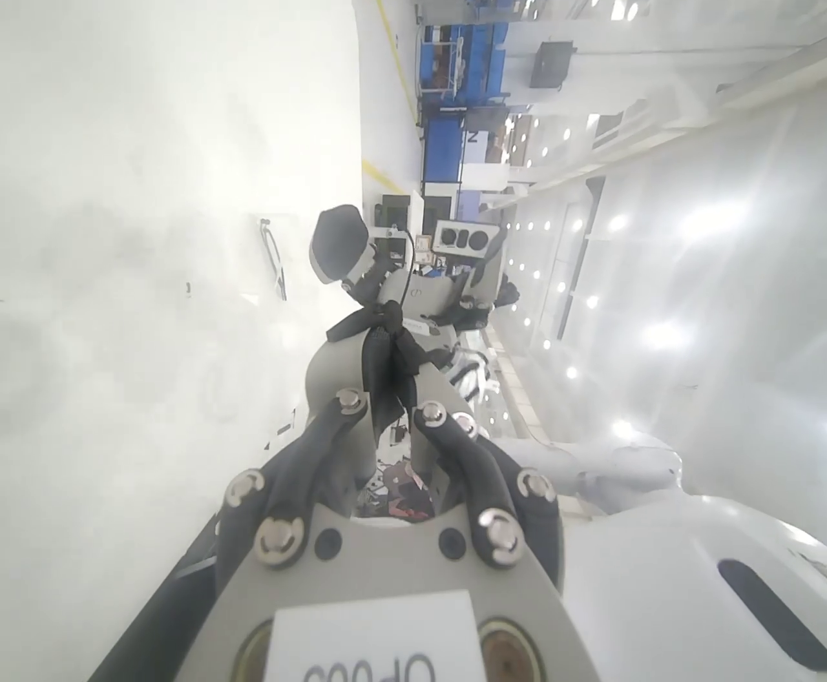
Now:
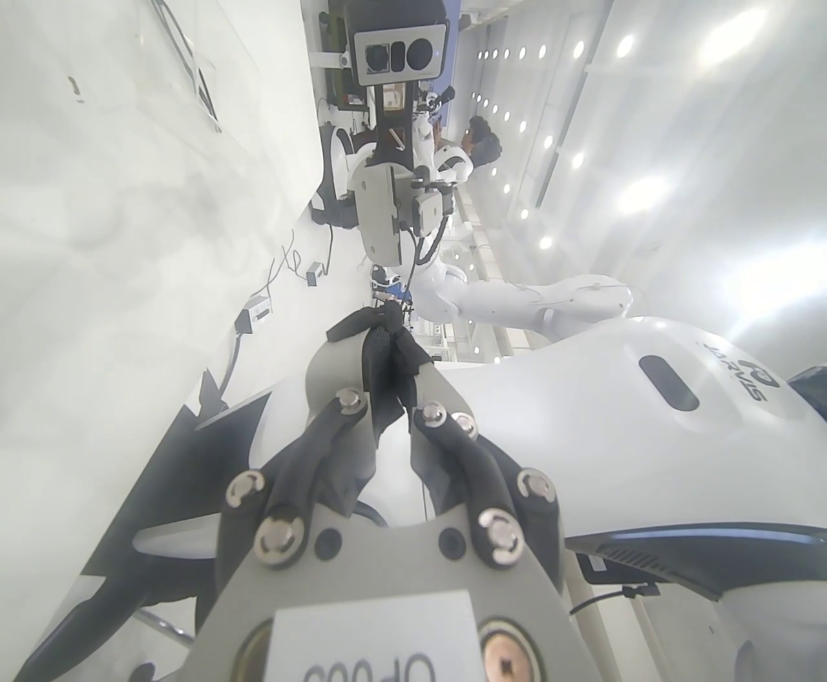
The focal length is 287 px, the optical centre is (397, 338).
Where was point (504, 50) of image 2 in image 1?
[515, 223]
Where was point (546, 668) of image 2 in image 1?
on the gripper
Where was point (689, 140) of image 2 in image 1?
[698, 292]
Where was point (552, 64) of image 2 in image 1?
[557, 233]
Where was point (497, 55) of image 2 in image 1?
[510, 227]
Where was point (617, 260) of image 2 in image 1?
[655, 396]
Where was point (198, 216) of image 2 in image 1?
[251, 368]
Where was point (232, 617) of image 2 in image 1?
on the gripper
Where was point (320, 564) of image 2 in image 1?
on the gripper
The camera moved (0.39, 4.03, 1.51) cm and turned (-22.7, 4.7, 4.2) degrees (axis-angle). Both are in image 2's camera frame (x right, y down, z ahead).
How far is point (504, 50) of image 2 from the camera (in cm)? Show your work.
Same point in image 1: (515, 223)
Lens distortion: small
Without the rotation = (515, 223) rotated by (22.7, -4.7, -4.2) degrees = (503, 52)
Disparity in y = 52 - 50 = 2 px, too small to triangulate
Depth by eye ≈ 533.8 cm
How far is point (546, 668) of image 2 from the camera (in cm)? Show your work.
Same point in image 1: it moves with the camera, so can't triangulate
Depth by eye ≈ 4.5 cm
